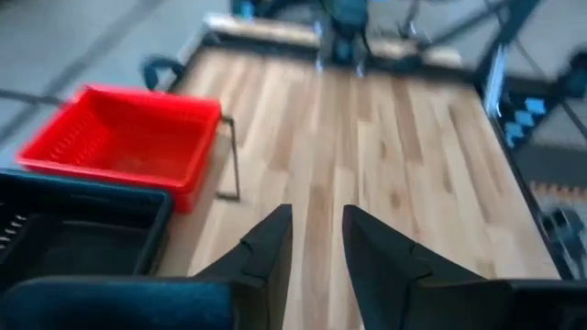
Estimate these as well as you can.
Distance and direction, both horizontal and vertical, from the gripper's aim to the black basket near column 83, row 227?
Left: 22.2 centimetres / down: 10.0 centimetres.

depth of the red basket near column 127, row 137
36.4 centimetres.

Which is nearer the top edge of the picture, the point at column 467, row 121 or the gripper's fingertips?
The point at column 467, row 121.

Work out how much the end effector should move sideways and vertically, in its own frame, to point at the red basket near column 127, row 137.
Left: 21.9 centimetres / down: 3.3 centimetres.

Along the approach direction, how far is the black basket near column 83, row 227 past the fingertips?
15.7 centimetres.

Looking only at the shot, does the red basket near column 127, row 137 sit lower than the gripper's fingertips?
No.

